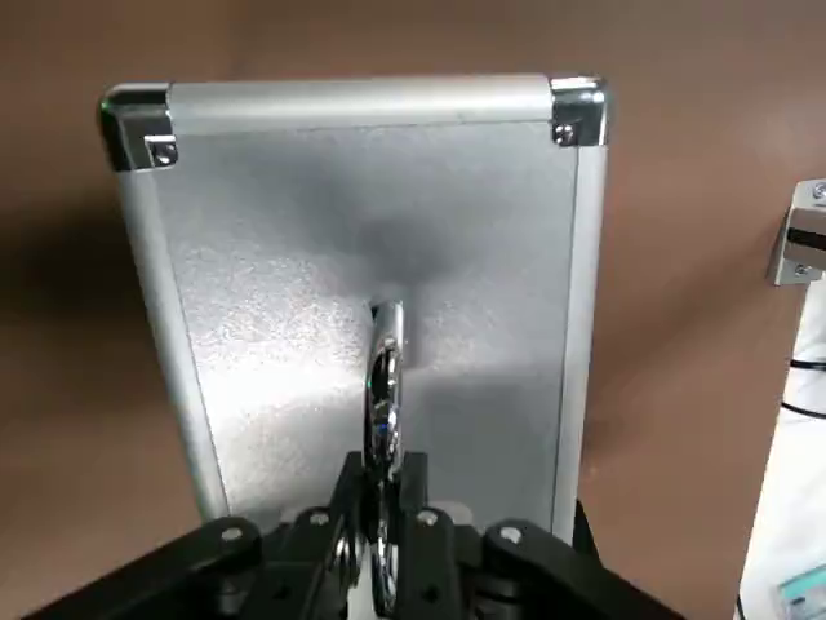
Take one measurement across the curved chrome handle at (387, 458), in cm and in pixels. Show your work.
Actual size ~ 1.0 cm
Endpoints: (365, 458), (401, 458)
Size in pixels = 401 - 365 = 36 px
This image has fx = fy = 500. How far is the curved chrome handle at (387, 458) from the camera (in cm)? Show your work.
Depth = focal length * actual size / size in pixels = 500 * 1.0 / 36 = 13.9 cm
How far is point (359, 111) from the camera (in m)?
0.147
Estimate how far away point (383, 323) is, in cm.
15.6
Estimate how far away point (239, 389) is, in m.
0.170
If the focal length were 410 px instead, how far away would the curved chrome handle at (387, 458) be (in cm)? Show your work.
Depth = focal length * actual size / size in pixels = 410 * 1.0 / 36 = 11.4 cm
